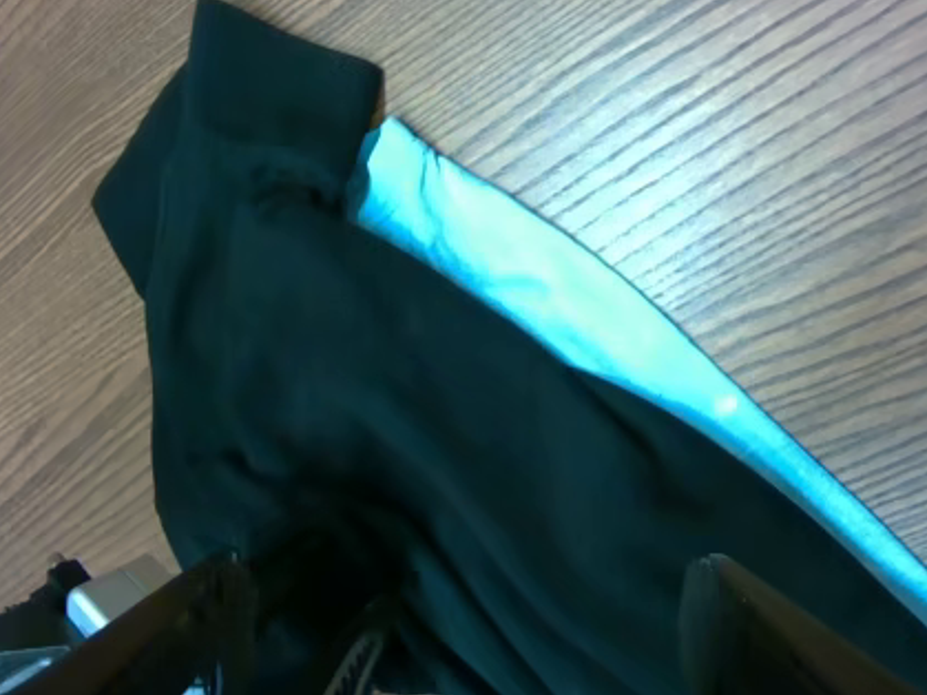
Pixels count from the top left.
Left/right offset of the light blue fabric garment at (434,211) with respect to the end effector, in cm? left by 1.6
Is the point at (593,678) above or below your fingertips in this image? below
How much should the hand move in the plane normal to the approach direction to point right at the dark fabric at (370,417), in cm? left by 4.6 / down by 10.7
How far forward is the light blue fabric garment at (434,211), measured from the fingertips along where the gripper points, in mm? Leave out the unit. 256
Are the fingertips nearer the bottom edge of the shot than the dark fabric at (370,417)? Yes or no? yes
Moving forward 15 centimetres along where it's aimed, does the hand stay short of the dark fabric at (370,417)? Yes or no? yes
